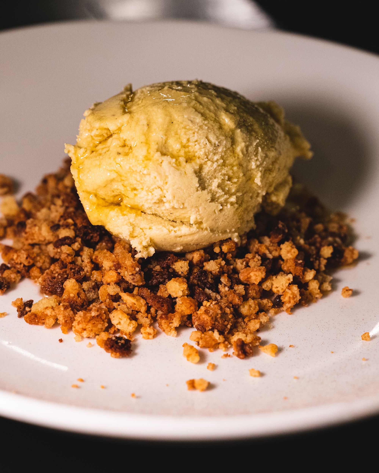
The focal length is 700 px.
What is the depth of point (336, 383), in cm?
16.1
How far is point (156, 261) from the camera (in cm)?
18.9
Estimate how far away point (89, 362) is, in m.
0.168
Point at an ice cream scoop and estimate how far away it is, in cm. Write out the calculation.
Pixel: (182, 163)
Endpoints: (72, 173), (311, 154)
Span in the image = sqrt((311 - 72)**2 + (173 - 154)**2) = 240 px
Real span ~ 6.3 cm
Depth = focal length * real span / span in the image = 700 * 6.3 / 240 = 18.4 cm
